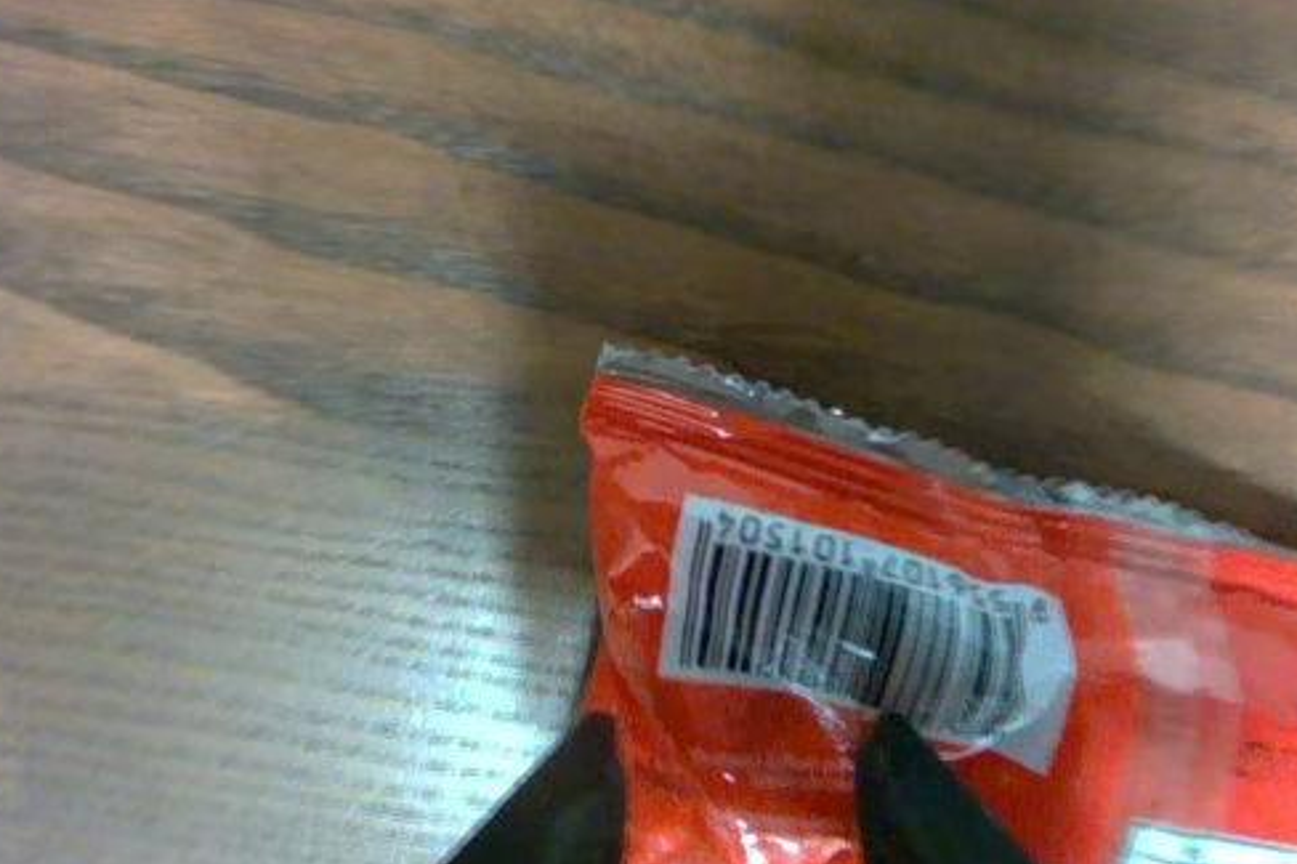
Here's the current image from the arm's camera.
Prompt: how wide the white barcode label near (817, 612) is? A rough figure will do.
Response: 2 cm

